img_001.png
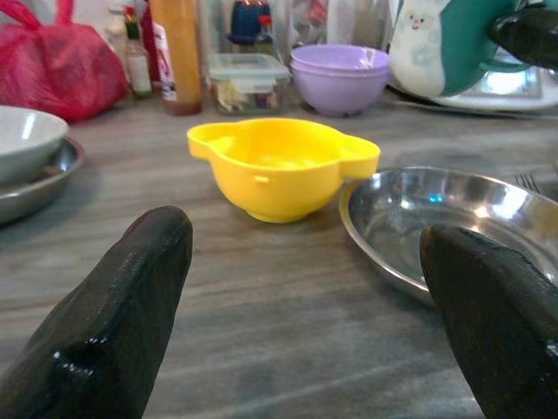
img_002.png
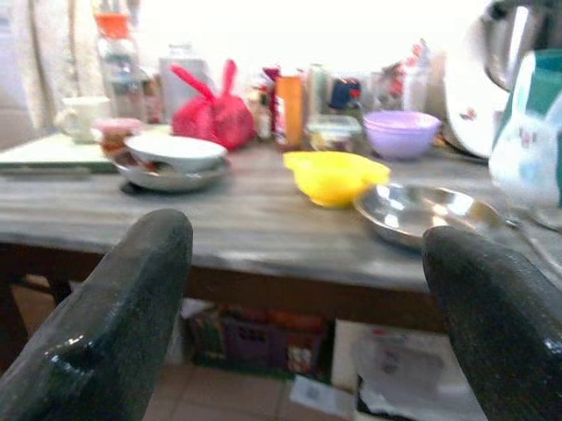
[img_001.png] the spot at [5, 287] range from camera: 21 centimeters.
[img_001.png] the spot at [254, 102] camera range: 49 centimeters.
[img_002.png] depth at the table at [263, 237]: 40 centimeters.
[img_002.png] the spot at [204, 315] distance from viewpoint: 105 centimeters.
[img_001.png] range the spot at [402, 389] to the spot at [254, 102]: 41 centimeters.
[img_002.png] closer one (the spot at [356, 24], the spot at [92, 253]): The spot at [92, 253].
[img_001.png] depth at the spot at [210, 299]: 20 centimeters.
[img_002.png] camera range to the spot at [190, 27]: 94 centimeters.
